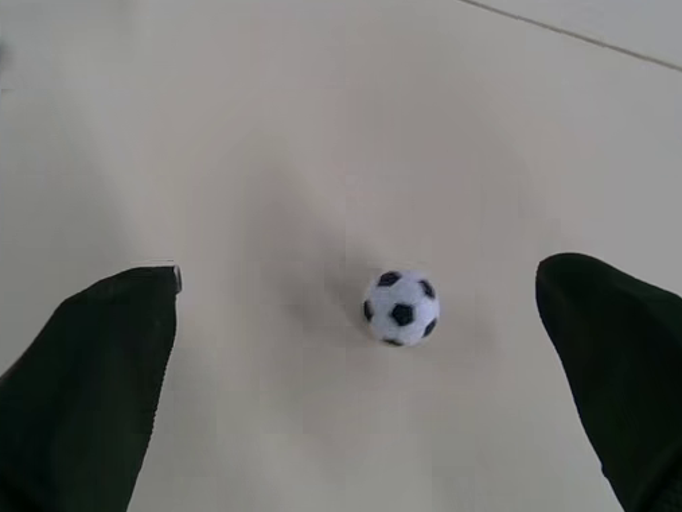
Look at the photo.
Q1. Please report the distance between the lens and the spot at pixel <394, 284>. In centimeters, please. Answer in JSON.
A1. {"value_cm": 15.9}

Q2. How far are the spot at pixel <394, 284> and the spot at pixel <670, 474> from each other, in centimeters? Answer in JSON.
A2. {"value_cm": 9.8}

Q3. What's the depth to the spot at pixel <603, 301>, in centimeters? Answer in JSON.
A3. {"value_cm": 8.1}

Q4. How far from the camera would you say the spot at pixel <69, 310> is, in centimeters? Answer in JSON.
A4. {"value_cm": 7.3}

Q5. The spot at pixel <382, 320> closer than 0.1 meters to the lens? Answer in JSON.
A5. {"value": false}

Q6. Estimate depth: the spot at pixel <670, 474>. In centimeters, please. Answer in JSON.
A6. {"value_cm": 6.6}

